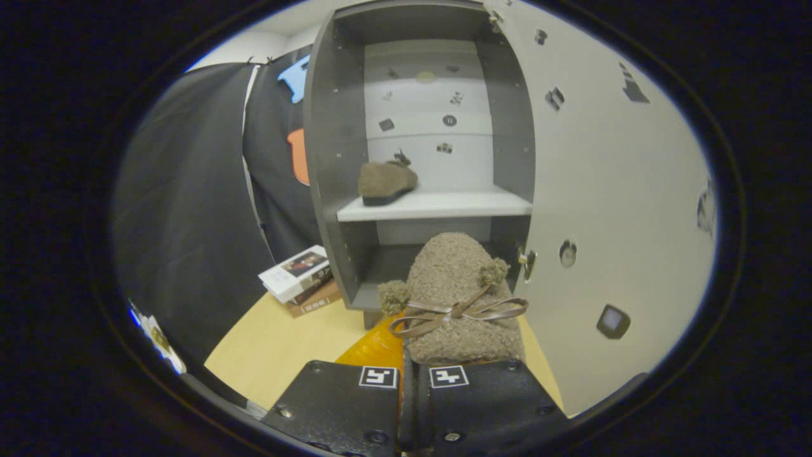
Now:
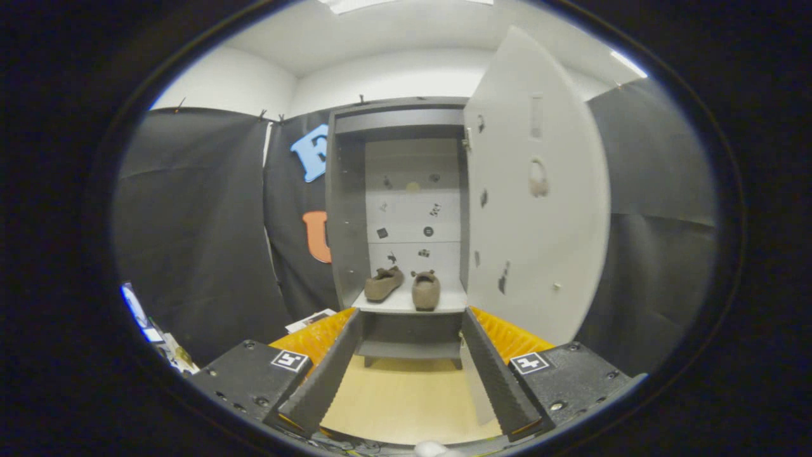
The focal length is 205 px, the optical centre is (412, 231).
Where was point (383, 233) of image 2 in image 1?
[387, 125]
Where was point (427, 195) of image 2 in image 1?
[445, 84]
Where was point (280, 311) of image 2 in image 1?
[264, 260]
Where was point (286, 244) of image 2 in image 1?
[268, 174]
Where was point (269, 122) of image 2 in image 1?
[256, 65]
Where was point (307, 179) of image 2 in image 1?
[294, 100]
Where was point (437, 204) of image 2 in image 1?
[458, 92]
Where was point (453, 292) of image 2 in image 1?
[490, 194]
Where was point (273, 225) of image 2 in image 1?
[254, 156]
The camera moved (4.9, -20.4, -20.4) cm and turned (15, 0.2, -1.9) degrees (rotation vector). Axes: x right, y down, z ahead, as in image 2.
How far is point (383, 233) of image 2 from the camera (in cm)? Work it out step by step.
In image 1: (387, 125)
Lens distortion: too large to triangulate
Depth by eye ≈ 76.2 cm
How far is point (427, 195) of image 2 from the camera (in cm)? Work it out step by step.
In image 1: (445, 84)
Lens distortion: too large to triangulate
Depth by eye ≈ 74.2 cm
